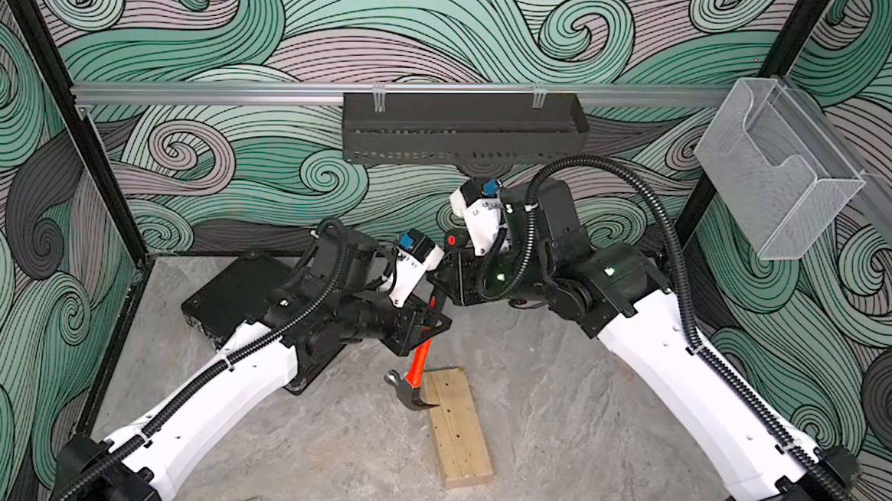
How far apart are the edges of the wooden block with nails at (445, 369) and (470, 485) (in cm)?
20.4
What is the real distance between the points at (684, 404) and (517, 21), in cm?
68.5
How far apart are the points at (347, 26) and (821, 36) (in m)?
0.732
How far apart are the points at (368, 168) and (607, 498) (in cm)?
73.5
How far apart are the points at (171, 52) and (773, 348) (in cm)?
115.0
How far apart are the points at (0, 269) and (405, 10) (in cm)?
73.3
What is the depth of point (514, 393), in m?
1.015
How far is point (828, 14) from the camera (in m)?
0.840
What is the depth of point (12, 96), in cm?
85.5
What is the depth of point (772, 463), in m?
0.429
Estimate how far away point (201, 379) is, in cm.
50.0
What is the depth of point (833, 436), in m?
0.836
